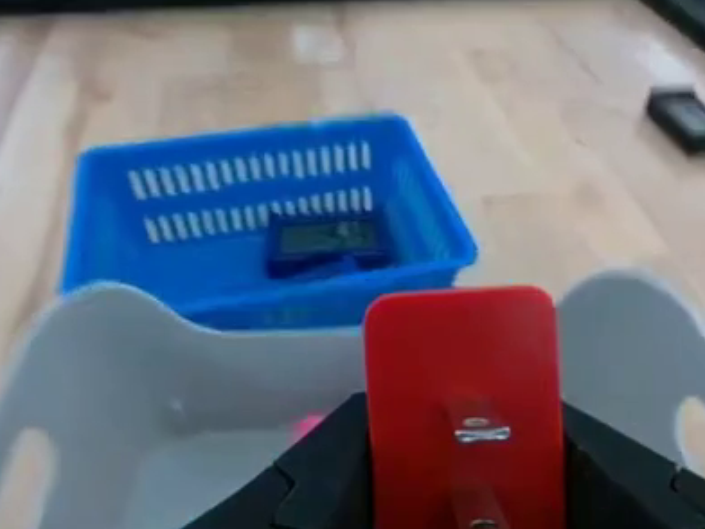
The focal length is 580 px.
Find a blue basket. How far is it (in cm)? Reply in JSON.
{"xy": [180, 198], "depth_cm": 27.7}
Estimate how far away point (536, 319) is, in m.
0.09
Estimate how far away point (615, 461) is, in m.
0.07
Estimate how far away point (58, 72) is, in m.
0.41
